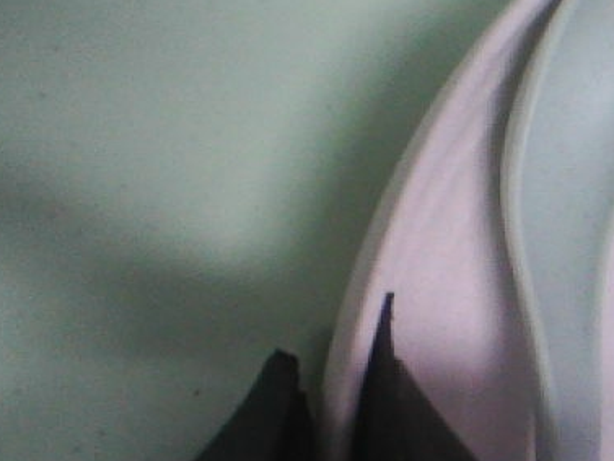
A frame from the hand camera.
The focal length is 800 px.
- Depth estimate for the spot at pixel x=43, y=70, please.
Options: 5.5 cm | 11.4 cm | 8.0 cm
- 11.4 cm
- What is the distance between the camera and the spot at pixel x=500, y=401?
Options: 3.4 cm | 9.2 cm | 15.2 cm | 5.6 cm
- 15.2 cm
- Estimate how far the spot at pixel x=168, y=28 lies from the spot at pixel x=500, y=401 in the physical scene.
Options: 9.1 cm | 4.3 cm
- 9.1 cm
- Does the camera see the spot at pixel x=132, y=153 at a greater distance than the spot at pixel x=429, y=367?
Options: Yes | No
- No
- In terms of distance from the camera, does the spot at pixel x=592, y=276 exceed the spot at pixel x=401, y=272?
Options: Yes | No
- Yes
- Report the depth value at the spot at pixel x=168, y=28.
Options: 7.5 cm | 12.3 cm | 4.6 cm
- 12.3 cm
